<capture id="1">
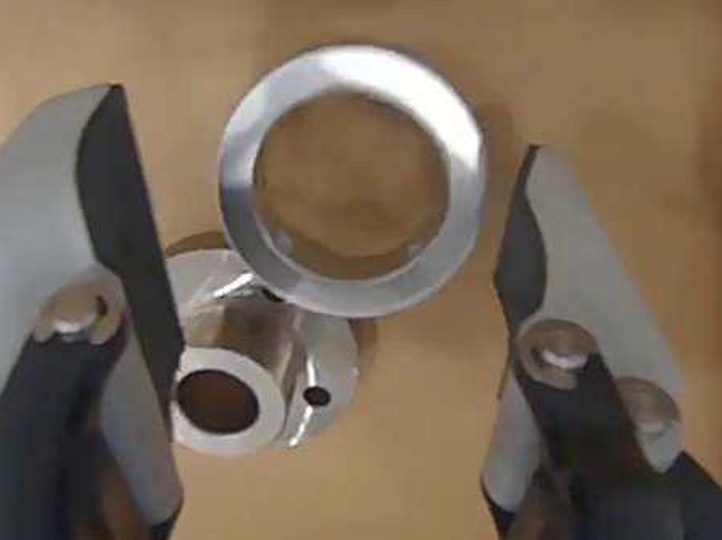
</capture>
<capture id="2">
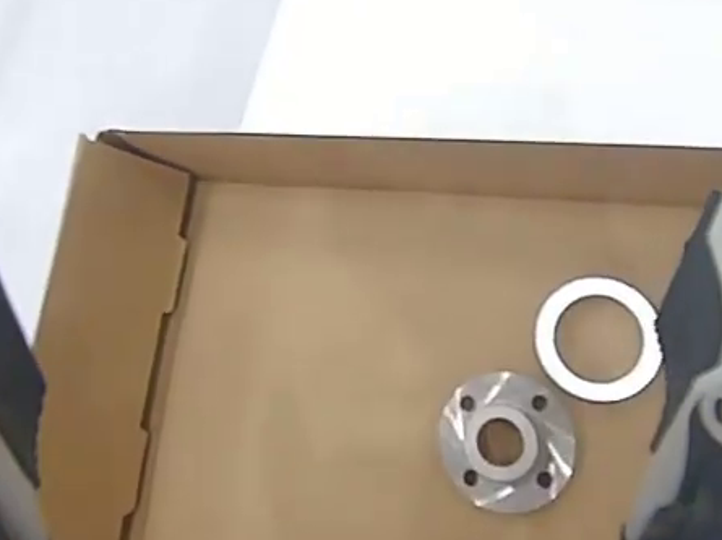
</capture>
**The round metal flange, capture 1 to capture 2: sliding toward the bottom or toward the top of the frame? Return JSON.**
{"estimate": "toward the bottom"}

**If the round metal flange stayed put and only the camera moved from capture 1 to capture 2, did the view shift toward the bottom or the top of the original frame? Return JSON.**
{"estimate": "the top"}

